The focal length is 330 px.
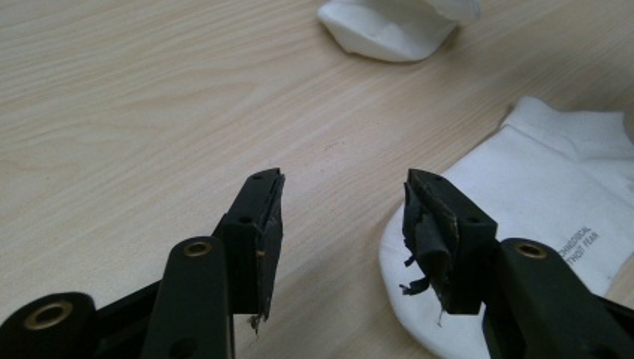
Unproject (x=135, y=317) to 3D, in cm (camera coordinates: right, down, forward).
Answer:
(-3.6, 2.7, 6.4)

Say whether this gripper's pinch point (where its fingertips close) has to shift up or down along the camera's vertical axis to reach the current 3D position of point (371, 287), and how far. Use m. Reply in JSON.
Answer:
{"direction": "down", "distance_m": 0.036}

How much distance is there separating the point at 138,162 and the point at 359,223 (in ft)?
0.344

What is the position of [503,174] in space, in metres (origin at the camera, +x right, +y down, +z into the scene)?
(0.096, -0.003, 0.166)

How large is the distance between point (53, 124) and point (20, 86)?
0.035m

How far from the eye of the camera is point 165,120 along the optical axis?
0.163 meters

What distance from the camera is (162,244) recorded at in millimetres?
129

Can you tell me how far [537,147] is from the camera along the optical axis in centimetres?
17.9

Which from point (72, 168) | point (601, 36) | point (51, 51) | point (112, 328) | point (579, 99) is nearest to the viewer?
point (112, 328)

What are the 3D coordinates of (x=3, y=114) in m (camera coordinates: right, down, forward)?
(-0.150, -0.031, 0.155)

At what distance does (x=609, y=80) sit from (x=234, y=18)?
0.261m

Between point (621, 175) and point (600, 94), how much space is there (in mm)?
69

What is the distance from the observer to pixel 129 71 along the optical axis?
0.588 feet

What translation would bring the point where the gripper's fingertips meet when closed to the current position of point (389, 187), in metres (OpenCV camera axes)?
(0.025, -0.004, 0.042)

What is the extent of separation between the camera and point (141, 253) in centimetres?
12.7

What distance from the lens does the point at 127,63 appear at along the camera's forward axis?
0.597ft

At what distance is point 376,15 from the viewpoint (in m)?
0.229

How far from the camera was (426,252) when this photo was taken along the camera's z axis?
0.257ft

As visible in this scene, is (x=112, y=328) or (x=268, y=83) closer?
(x=112, y=328)

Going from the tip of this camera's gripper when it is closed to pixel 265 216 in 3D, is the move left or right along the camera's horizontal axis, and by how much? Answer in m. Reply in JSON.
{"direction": "left", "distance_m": 0.022}

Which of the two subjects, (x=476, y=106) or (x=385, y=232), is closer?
(x=385, y=232)

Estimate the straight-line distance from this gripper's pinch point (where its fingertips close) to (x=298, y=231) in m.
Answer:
0.034

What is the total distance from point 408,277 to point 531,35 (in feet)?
0.743

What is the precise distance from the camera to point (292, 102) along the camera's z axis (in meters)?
0.179

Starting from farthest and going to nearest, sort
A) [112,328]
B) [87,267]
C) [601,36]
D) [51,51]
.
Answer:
[601,36] > [51,51] > [87,267] > [112,328]

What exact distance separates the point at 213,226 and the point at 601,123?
0.759ft
